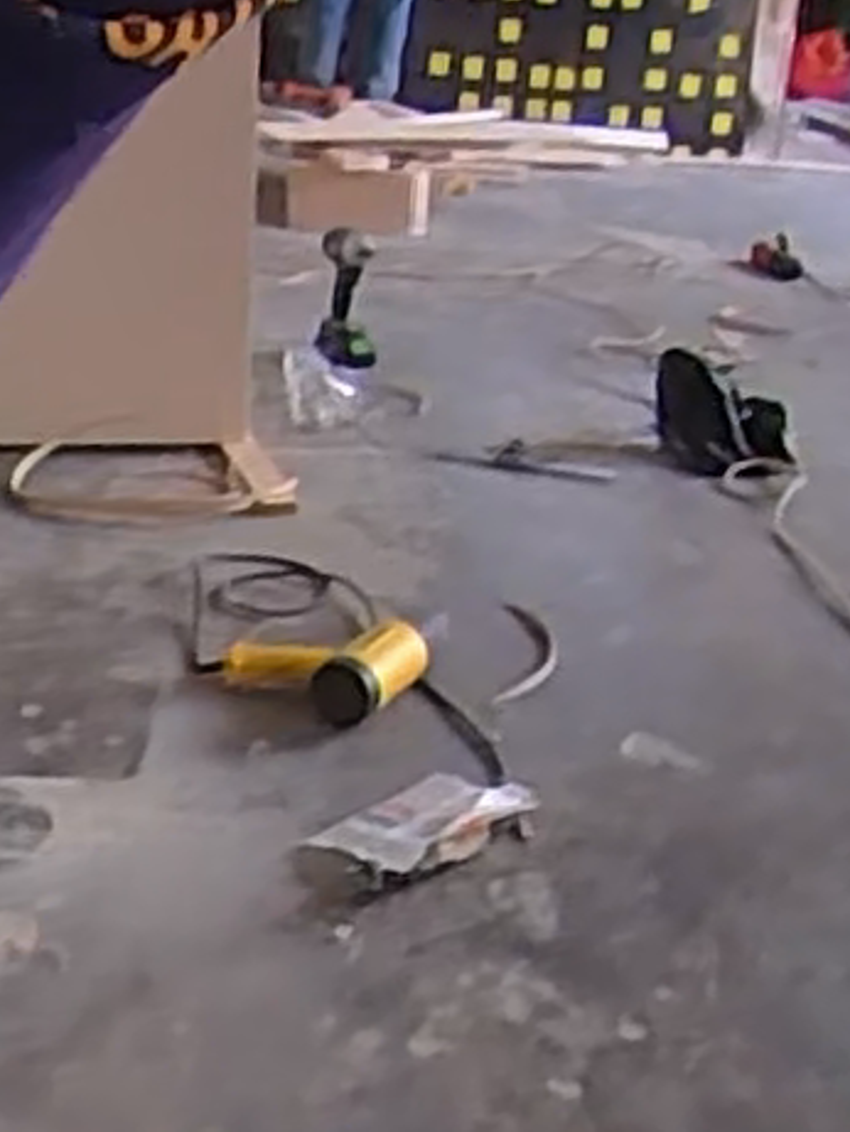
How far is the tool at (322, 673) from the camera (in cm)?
186.7
